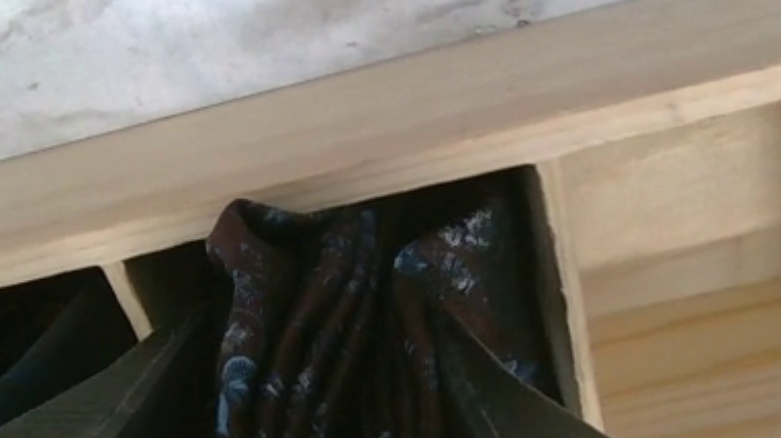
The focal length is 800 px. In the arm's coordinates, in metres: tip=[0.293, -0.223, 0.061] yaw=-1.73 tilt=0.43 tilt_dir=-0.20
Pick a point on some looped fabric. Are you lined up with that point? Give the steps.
Looped fabric: pixel (330, 436)
Where the gripper would land: (316, 324)
Gap right in the image ~ 0.003 m
Gap up in the image ~ -0.001 m
Image right, in the arm's axes = (cos(yaw), sin(yaw)) = (cos(-1.73), sin(-1.73)) = (-0.159, -0.987)
Image up, in the arm's axes = (-sin(yaw), cos(yaw)) = (0.987, -0.159)
Move = gap right * image right + gap up * image up = 0.003 * (-0.159, -0.987) + (-0.001) * (0.987, -0.159) = (-0.001, -0.003) m
New position = tip + move = (0.293, -0.223) + (-0.001, -0.003) = (0.292, -0.226) m
Length of the move = sqrt((-0.001)**2 + (-0.003)**2) = 0.003 m
Lined up (within 0.02 m)? 0.003 < 0.02, so yes
